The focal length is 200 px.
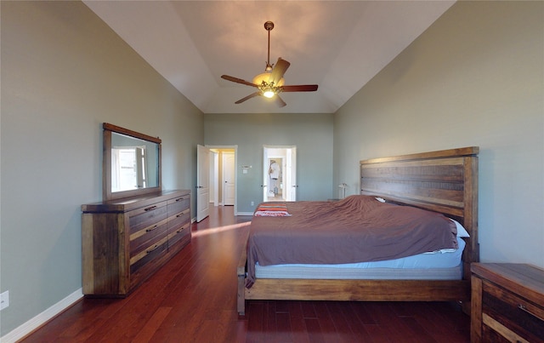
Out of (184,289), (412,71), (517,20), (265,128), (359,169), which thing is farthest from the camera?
(265,128)

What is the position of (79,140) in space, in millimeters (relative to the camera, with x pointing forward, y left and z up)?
(1985, 1928, 315)

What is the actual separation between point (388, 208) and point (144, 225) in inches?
112

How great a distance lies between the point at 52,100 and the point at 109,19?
4.05 feet

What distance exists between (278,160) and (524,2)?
9927 millimetres

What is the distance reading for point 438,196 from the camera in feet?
6.85

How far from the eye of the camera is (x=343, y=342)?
58.7 inches

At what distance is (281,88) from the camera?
9.10 feet

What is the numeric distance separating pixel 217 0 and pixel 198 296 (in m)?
3.38

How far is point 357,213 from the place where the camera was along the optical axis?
260 cm

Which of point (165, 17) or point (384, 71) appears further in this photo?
point (384, 71)

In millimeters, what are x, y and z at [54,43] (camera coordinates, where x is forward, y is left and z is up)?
(1739, 1905, 1119)

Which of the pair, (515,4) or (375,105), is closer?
(515,4)

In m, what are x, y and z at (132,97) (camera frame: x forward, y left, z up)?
(2.78, 1.96, 1.04)

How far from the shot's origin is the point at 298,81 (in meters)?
4.54

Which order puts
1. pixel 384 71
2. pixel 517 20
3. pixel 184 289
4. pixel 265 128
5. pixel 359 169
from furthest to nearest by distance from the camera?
pixel 265 128 → pixel 359 169 → pixel 384 71 → pixel 184 289 → pixel 517 20

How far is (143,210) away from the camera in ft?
7.54

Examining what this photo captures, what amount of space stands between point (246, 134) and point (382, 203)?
412 centimetres

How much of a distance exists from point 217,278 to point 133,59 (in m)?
3.16

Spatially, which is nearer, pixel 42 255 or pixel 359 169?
pixel 42 255

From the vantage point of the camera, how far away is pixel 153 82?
129 inches

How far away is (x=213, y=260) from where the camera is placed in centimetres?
285

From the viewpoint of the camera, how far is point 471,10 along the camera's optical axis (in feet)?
5.88
